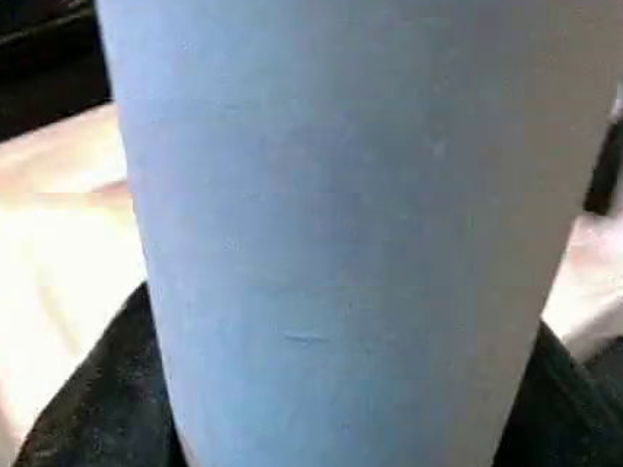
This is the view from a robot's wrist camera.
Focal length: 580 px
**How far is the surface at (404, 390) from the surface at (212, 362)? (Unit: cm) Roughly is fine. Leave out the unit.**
2

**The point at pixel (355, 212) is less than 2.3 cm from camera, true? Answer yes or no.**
no

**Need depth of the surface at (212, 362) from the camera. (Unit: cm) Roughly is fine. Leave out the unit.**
6

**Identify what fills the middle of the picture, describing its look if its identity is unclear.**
It is a smooth, pale blue-grey object that narrows toward the bottom, though exactly what it is can't be made out.

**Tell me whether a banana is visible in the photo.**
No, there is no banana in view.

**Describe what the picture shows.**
A close-up of a smooth, tapered blue-grey object fills the center, with dark shapes at the lower left and right and a blurry, bright pale background behind it.

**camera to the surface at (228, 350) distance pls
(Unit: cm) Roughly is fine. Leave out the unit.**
6

